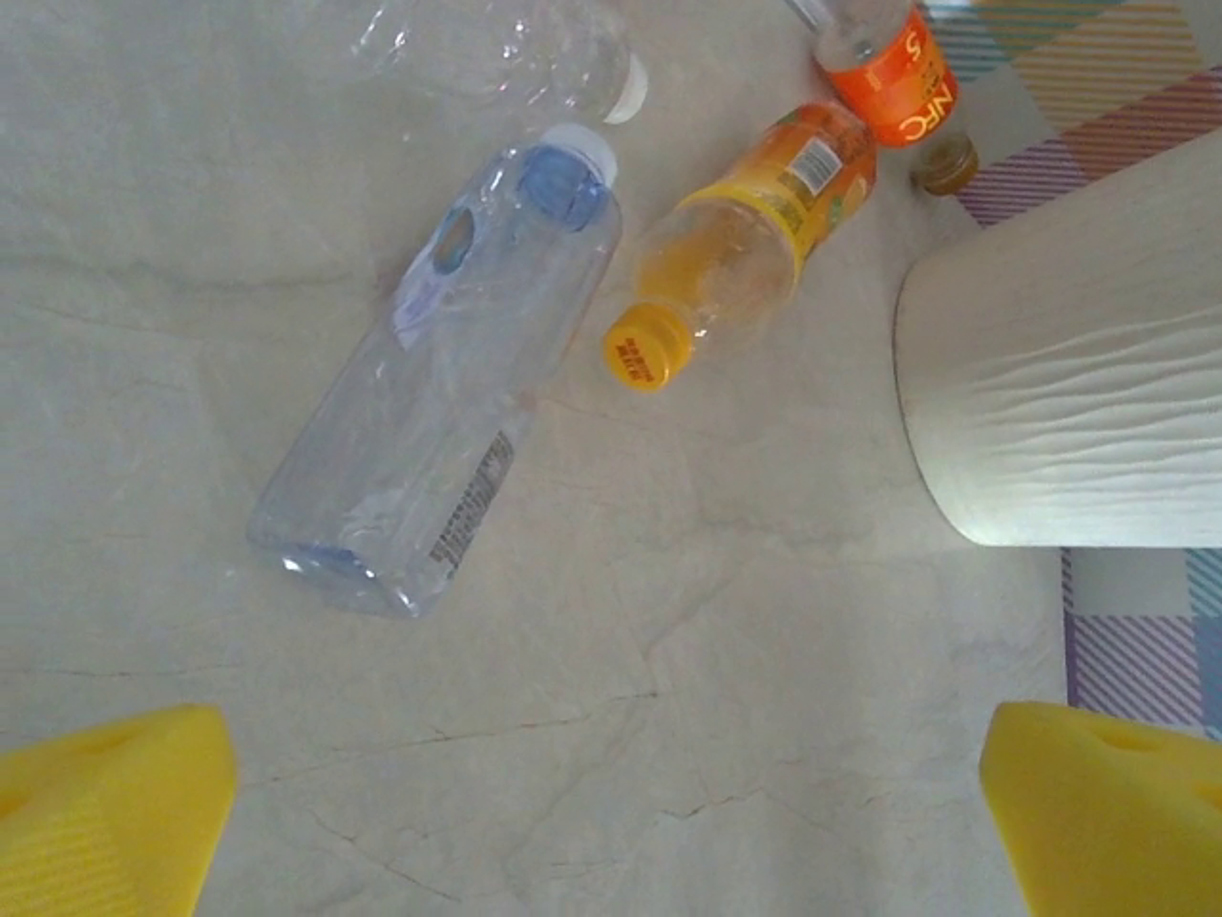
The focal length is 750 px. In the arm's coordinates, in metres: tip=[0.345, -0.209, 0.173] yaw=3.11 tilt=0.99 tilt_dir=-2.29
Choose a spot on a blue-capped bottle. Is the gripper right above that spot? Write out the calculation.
Blue-capped bottle: at (379, 495)
Spot straight below the gripper: (213, 695)
Gap right in the picture ~ 0.018 m
Gap up in the picture ~ 0.050 m
Picture right, in the arm's axes = (cos(yaw), sin(yaw)) = (cos(3.11), sin(3.11)) = (-1.000, 0.032)
Picture up, in the arm's axes = (-sin(yaw), cos(yaw)) = (-0.032, -1.000)
Move = gap right * picture right + gap up * picture up = 0.018 * (-1.000, 0.032) + 0.050 * (-0.032, -1.000) = (-0.020, -0.049) m
Goal = tip + move = (0.345, -0.209) + (-0.020, -0.049) = (0.325, -0.258) m
Distance to move = sqrt((-0.020)**2 + (-0.049)**2) = 0.053 m
Lined up (within 0.02 m)? 0.053 >= 0.02, so no
